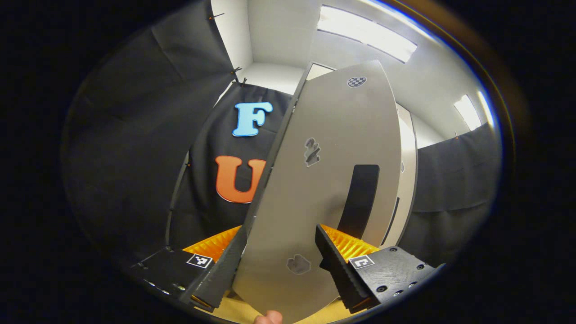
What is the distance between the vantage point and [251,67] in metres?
1.491

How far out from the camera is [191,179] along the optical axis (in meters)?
0.640

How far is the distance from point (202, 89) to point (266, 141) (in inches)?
22.44

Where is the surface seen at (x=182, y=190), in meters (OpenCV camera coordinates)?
(-0.565, 0.163, 0.625)

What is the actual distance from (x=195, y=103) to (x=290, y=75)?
1.344m

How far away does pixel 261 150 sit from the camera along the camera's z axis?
0.712 meters

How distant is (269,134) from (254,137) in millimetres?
81

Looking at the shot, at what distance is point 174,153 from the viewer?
0.600m

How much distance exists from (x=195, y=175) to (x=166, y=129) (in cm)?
32.3

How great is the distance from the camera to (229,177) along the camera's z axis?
0.668 m

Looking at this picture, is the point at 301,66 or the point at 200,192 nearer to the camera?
the point at 200,192

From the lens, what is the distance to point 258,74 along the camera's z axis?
4.814ft

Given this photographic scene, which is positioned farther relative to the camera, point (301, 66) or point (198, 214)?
point (301, 66)

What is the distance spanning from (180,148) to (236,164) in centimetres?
35.4

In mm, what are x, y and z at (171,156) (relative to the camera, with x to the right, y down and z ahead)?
(-609, -42, 584)

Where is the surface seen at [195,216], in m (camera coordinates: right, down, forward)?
(-0.496, 0.323, 0.618)

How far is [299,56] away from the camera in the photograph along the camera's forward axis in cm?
144.9

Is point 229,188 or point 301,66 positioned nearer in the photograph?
point 229,188

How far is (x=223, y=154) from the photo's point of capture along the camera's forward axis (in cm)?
68.3

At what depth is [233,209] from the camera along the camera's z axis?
64.8 cm

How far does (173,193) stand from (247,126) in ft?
1.996
